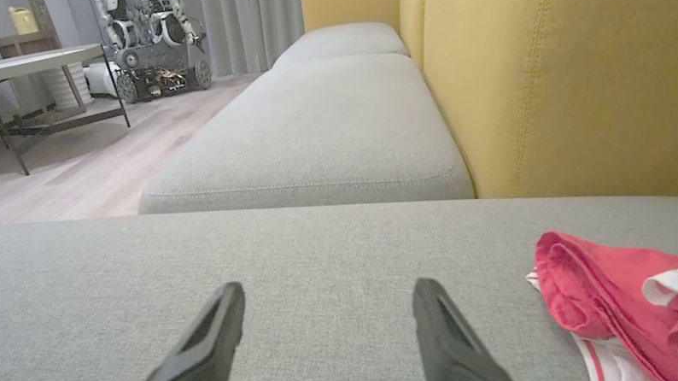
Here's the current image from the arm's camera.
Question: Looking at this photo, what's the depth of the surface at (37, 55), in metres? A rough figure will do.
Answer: I'd say 2.19 m.

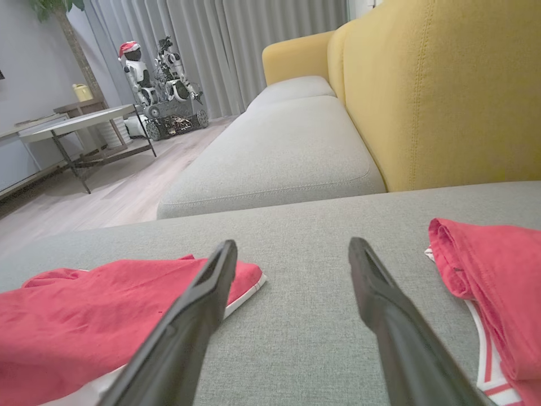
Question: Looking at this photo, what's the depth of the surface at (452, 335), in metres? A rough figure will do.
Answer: I'd say 0.20 m.

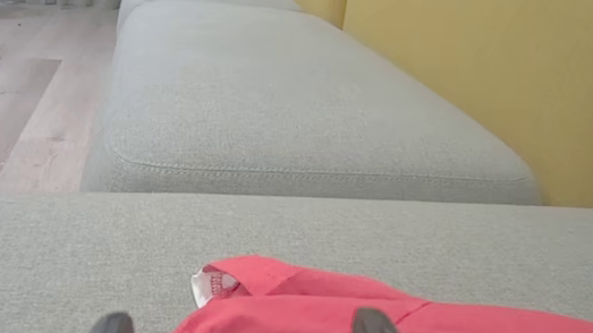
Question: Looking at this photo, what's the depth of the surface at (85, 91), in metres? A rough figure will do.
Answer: I'd say 1.95 m.

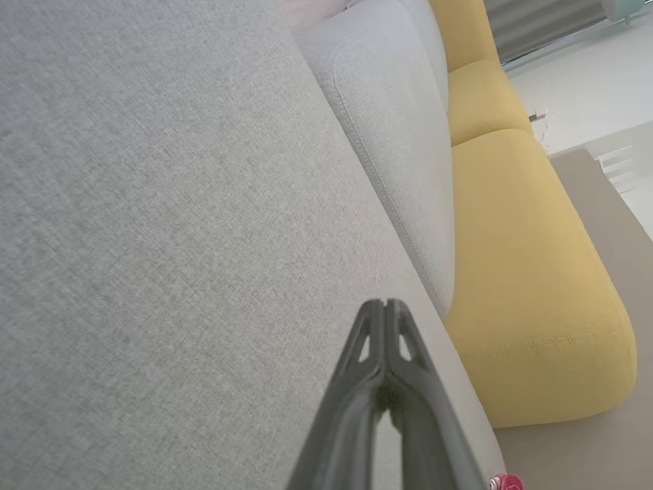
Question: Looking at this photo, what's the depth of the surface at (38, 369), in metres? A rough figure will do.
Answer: I'd say 0.13 m.

